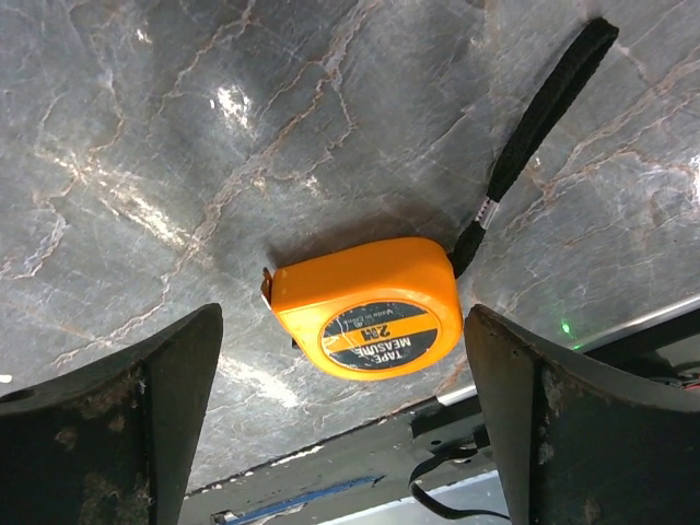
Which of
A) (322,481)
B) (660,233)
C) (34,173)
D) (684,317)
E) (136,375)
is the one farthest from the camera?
(322,481)

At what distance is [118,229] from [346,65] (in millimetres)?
87

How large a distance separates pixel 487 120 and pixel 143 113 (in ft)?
0.300

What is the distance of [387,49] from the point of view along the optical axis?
0.338 feet

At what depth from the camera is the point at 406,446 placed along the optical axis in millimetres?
265

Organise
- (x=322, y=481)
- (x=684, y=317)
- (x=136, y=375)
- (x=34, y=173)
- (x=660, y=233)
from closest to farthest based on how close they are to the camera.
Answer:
(x=136, y=375)
(x=34, y=173)
(x=660, y=233)
(x=684, y=317)
(x=322, y=481)

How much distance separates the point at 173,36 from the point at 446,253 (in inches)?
4.13

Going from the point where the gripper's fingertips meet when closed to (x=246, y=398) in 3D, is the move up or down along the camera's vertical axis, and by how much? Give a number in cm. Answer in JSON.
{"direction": "down", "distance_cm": 5.0}

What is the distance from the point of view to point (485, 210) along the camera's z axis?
0.442 feet

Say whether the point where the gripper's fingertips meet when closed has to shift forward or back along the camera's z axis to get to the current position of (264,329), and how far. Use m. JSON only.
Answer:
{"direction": "forward", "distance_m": 0.026}

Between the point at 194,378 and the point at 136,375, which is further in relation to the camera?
the point at 194,378

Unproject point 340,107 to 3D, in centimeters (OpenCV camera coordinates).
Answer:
(-0.2, -4.1, 11.2)

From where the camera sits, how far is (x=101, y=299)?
156 millimetres

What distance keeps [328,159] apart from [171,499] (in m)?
0.099

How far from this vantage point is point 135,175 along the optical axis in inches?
4.80

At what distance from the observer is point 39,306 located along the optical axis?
0.157 meters

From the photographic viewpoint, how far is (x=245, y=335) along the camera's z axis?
178 millimetres

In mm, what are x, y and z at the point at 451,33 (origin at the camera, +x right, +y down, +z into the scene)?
(25, -55, 101)

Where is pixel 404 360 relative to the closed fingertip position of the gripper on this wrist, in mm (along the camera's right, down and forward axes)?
(23, 18, 9)

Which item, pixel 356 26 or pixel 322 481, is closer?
pixel 356 26

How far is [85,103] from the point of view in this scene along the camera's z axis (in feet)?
0.350

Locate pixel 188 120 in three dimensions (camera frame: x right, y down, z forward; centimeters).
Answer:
(-4.2, -3.8, 11.2)

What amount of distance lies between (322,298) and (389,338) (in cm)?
3.1

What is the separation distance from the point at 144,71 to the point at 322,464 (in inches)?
9.79

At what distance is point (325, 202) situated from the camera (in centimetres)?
13.3

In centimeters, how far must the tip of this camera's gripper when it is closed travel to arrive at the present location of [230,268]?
4.2

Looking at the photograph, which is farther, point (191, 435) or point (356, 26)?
point (191, 435)
